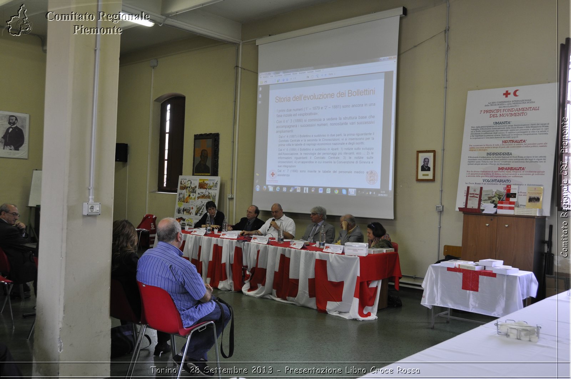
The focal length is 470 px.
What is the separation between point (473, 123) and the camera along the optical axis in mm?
5664

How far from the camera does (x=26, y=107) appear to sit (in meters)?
9.25

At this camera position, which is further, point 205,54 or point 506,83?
point 205,54

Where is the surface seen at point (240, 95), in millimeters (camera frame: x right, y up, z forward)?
(-797, 1676, 8375)

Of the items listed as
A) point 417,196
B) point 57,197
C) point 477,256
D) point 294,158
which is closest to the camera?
point 57,197

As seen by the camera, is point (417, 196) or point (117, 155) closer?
point (417, 196)

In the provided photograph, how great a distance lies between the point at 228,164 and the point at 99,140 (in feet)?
18.0

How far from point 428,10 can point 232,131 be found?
3910mm

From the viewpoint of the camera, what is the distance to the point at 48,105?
304 centimetres

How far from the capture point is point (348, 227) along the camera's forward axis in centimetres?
576

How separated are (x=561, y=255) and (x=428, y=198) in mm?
1726

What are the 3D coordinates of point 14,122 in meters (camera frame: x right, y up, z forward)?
(-5.25, 1.29, 9.12)

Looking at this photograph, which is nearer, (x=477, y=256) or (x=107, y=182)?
(x=107, y=182)

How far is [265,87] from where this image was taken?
25.7 feet

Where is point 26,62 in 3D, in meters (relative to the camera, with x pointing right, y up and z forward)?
(-5.07, 2.48, 9.23)

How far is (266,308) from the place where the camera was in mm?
5090

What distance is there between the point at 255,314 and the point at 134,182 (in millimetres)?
6451

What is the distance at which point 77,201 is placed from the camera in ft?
9.71

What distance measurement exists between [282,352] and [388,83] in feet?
13.2

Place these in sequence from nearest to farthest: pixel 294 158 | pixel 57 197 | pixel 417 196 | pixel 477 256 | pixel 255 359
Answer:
pixel 57 197
pixel 255 359
pixel 477 256
pixel 417 196
pixel 294 158

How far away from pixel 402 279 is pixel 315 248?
5.63 feet

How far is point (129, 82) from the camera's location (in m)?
10.7

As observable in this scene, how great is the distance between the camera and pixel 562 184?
15.8 feet
